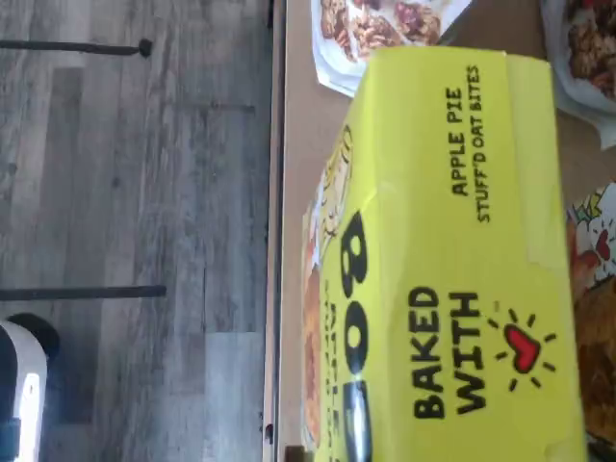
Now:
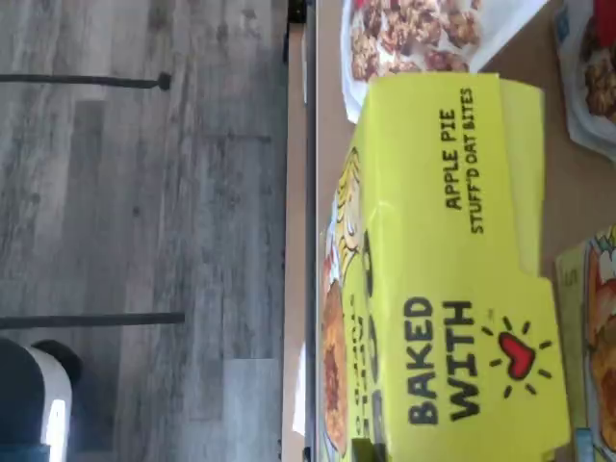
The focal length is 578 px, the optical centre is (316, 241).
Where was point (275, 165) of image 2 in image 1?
[259, 136]
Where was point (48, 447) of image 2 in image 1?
[19, 421]
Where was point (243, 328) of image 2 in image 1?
[225, 302]
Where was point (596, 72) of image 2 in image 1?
[580, 33]
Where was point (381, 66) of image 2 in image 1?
[350, 22]
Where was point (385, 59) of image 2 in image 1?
[354, 14]
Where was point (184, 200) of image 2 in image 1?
[165, 171]
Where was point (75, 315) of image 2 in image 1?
[54, 287]
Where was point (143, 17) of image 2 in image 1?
out of view
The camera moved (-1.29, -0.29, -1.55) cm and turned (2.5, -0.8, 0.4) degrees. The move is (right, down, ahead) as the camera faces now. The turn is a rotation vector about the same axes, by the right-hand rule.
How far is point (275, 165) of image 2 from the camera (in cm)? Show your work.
In image 1: (259, 136)
Lens distortion: small
With the camera's turn undone = (259, 136) rotated by (-2.5, 0.8, -0.4) degrees = (267, 162)
Shift in x = 267 - 275 = -8 px, too small to triangulate
Depth ~ 110.6 cm
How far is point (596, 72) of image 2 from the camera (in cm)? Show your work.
In image 1: (580, 33)
Lens distortion: small
With the camera's turn undone = (580, 33) rotated by (-2.5, 0.8, -0.4) degrees = (584, 58)
Shift in y = 58 - 72 = -14 px
Pixels from centre = 58 - 241 = -183 px
Depth = (focal length * move down - pixels from centre * move ahead) / shift = (578 * (-0.29) - (-183) * (-1.55)) / (-14) = (-167.62 - 283.65) / (-14) = -451.27 / (-14) = 32.2 cm
